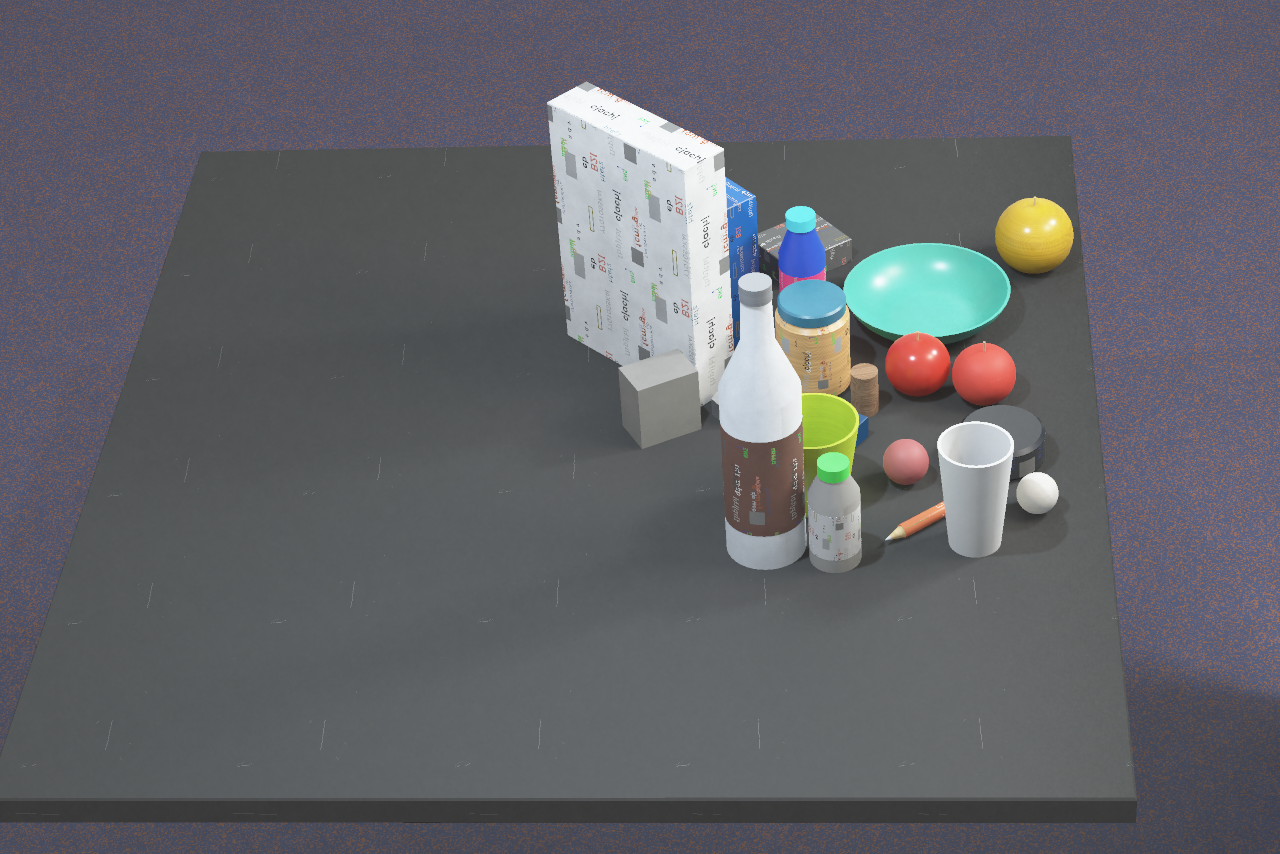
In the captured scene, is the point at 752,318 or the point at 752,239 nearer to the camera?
the point at 752,318

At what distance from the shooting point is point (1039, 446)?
2930mm

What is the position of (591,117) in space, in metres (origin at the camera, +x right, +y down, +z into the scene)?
(-0.048, -0.304, 2.981)

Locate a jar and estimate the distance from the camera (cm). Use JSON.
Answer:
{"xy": [815, 334], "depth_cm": 300.4}

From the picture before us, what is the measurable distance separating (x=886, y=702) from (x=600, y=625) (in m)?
0.284

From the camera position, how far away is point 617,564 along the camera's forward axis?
113.06 inches

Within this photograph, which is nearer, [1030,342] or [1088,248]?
[1030,342]

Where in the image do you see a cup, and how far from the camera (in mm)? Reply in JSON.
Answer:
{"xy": [975, 485], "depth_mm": 2787}

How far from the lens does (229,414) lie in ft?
10.177

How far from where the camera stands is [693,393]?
300.5cm

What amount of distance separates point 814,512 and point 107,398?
2.091 m

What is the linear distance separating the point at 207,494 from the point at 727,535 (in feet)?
1.733

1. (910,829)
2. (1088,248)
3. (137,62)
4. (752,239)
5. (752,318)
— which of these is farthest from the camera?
(137,62)

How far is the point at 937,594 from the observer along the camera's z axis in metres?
2.809

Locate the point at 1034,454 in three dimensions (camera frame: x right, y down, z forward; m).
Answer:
(0.381, 0.027, 2.928)

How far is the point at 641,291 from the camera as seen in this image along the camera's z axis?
304.0cm

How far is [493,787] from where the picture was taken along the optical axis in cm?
263.7

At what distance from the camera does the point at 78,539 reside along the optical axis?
2951 mm

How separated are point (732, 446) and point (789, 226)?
14.22 inches
